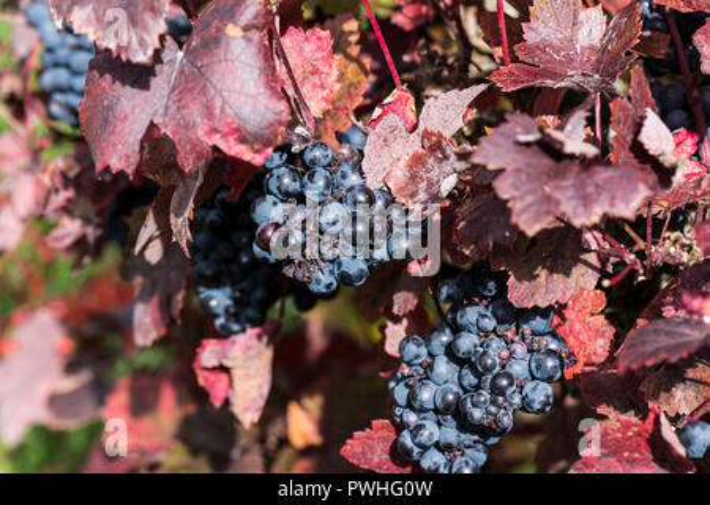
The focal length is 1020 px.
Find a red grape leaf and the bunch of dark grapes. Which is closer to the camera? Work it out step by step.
Red grape leaf: pixel (556, 180), depth ≈ 42.3 cm
Bunch of dark grapes: pixel (474, 374), depth ≈ 48.5 cm
Comparison: 42.3 < 48.5
Closer: red grape leaf
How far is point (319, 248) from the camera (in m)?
0.480
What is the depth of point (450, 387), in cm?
48.9
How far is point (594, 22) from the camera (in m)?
0.486
